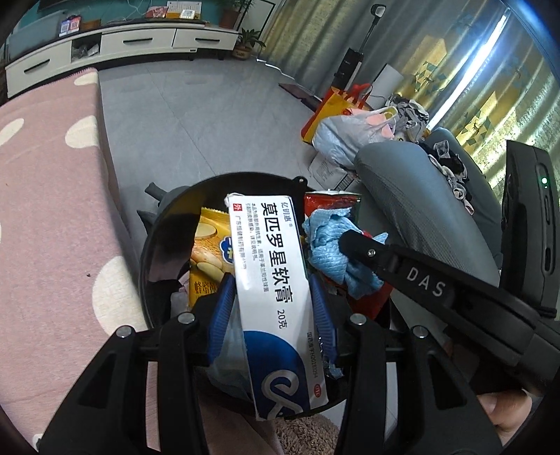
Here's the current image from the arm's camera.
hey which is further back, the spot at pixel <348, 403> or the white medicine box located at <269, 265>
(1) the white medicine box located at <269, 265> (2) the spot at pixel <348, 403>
(1) the white medicine box located at <269, 265>
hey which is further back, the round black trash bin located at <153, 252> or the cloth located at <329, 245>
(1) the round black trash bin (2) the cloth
(2) the cloth
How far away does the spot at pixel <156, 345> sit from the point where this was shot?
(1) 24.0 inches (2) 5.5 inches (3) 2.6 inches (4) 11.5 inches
(3) 2.6 inches
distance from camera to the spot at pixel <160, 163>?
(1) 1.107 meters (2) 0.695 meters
(2) 0.695 meters
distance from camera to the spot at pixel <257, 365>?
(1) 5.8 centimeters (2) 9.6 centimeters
(2) 9.6 centimeters
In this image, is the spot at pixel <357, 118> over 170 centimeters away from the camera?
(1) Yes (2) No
(2) No
